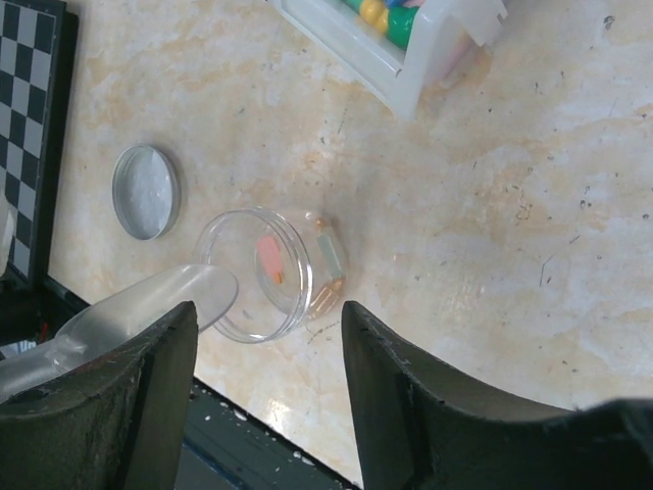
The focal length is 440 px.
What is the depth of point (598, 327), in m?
0.216
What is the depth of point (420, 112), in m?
0.254
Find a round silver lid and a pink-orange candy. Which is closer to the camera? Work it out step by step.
Round silver lid: at (146, 190), depth ~ 40.3 cm
Pink-orange candy: at (268, 258), depth ~ 32.8 cm
Compare the depths: 32.8 < 40.3
Closer: pink-orange candy
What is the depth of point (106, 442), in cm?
6.8
